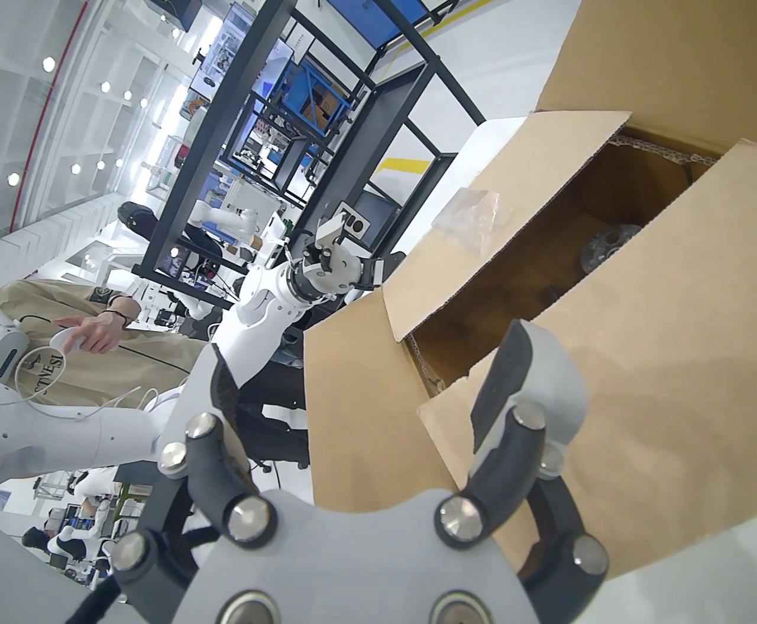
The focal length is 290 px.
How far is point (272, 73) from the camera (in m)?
2.30
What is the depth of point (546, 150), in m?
0.22
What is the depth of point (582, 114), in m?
0.20
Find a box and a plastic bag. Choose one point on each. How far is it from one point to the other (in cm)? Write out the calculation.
Box: at (371, 441), depth ≈ 23.2 cm
Plastic bag: at (471, 215), depth ≈ 26.0 cm
Difference in the image plane ≈ 21.6 cm
Depth difference = 26.0 − 23.2 = 2.8 cm
Total distance = √(difference in the image plane² + depth difference²) = √(21.6² + 2.8²) = 21.8 cm
